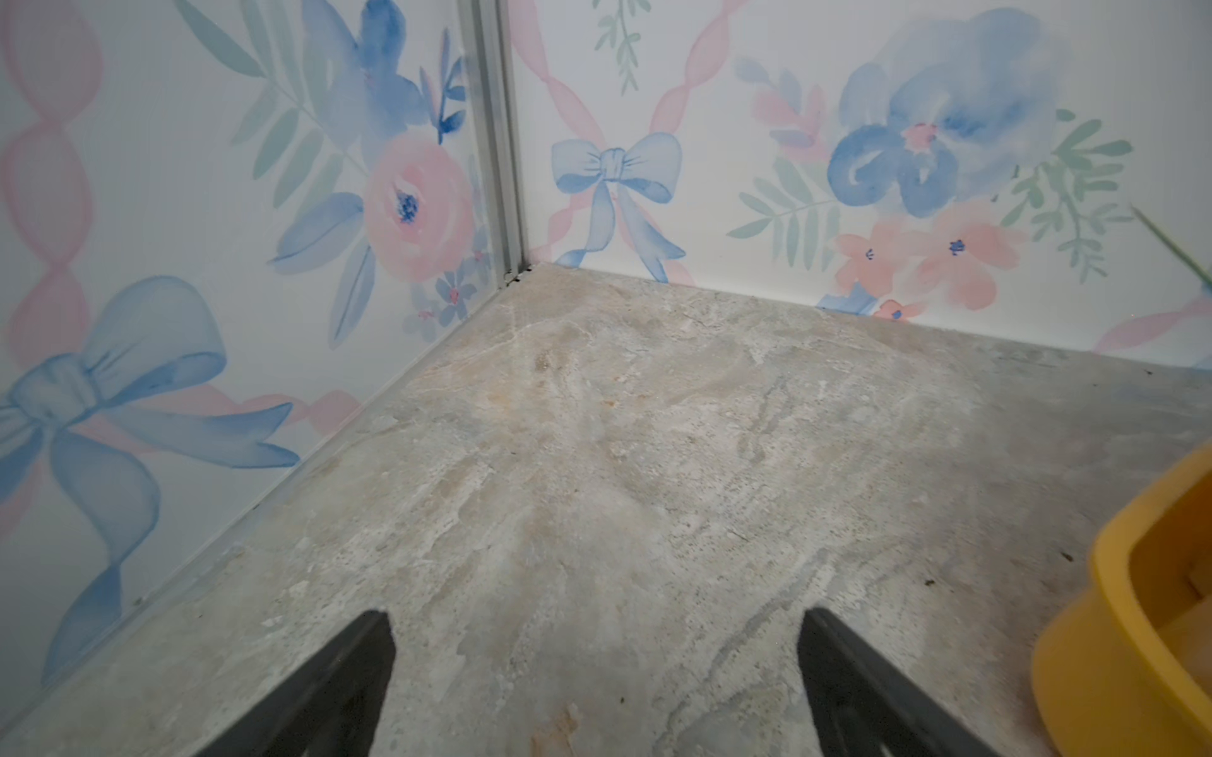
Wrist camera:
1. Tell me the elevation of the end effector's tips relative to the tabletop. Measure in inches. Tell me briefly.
The tips are 4.0 in up.
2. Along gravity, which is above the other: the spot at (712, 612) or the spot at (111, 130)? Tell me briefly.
It's the spot at (111, 130).
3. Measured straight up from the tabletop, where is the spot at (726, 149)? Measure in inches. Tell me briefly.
Its height is 4.6 in.
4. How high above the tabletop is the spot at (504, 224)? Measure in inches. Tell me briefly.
Its height is 1.3 in.
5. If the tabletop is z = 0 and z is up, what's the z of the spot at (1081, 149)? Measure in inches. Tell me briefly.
It's 5.3 in up.
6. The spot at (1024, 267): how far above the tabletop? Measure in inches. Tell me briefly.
It's 1.9 in up.
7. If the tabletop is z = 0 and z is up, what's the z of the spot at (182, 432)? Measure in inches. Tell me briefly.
It's 1.1 in up.
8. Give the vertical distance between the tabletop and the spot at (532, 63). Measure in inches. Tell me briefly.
Its height is 6.9 in.
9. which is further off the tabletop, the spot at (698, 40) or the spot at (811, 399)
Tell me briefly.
It's the spot at (698, 40).
